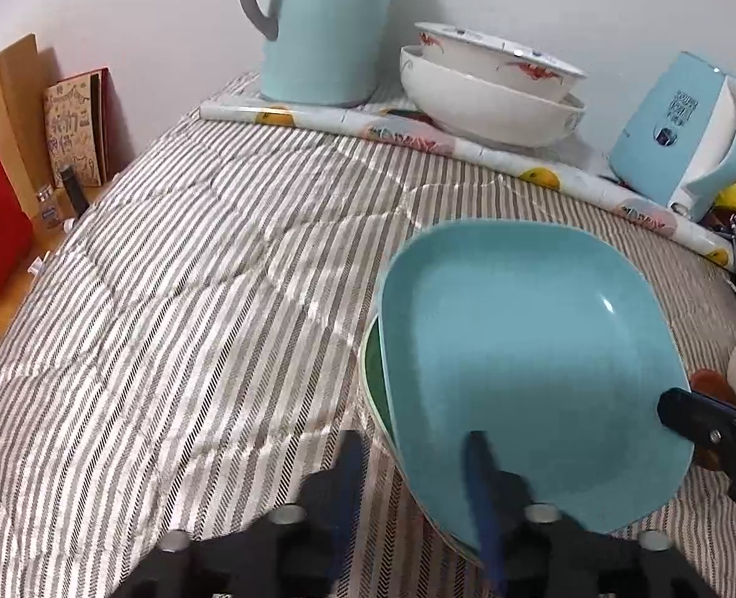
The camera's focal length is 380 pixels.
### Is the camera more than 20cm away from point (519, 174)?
Yes

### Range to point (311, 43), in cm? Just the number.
31

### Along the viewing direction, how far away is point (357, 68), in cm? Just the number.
34

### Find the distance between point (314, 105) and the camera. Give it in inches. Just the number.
14

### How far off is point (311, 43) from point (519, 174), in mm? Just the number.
235

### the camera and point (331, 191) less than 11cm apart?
No

